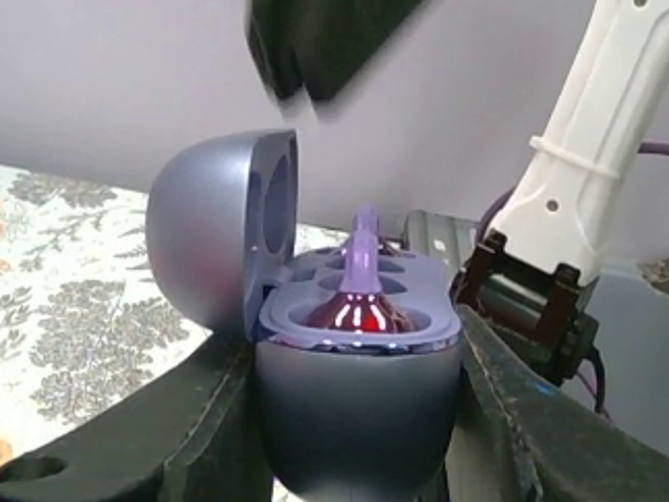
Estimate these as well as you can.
From where the picture was taken, the spot at pixel (243,204) is about 9.9 cm away.
Relative to the camera, the spot at pixel (413,81) is deeper than the spot at pixel (262,169) by 63.1 cm.
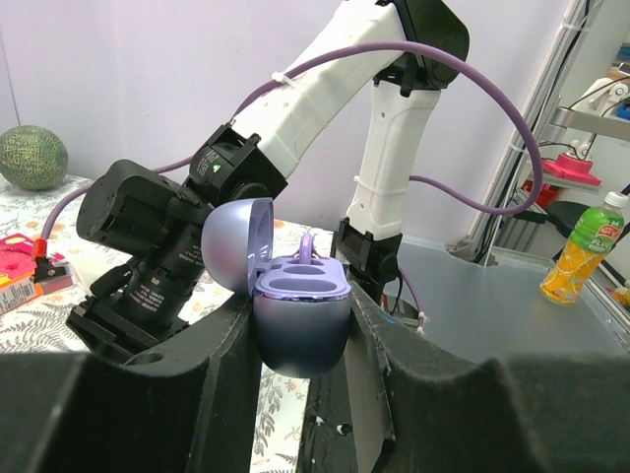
From where the picture was taken, the spot at pixel (106,356) is about 34.1 cm away.
Relative to the camera, the spot at pixel (539,232) is deeper than the spot at pixel (472,142) by 32.1 cm.
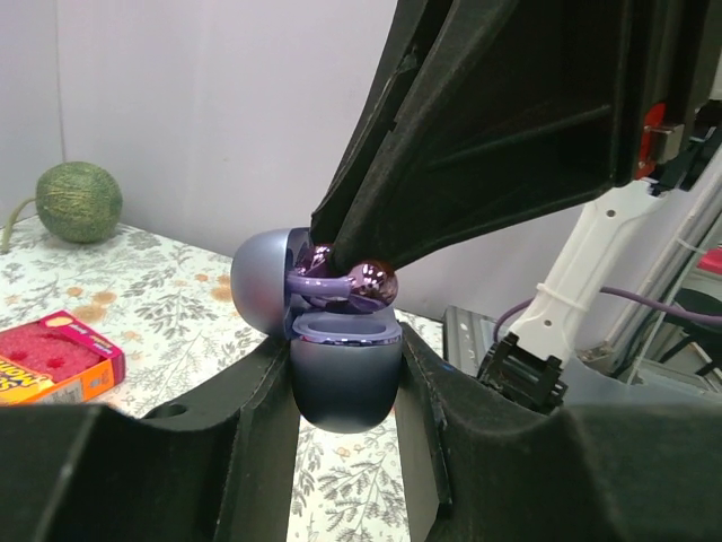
From where the picture was taken, the spot at pixel (349,163) is about 11.9 cm away.
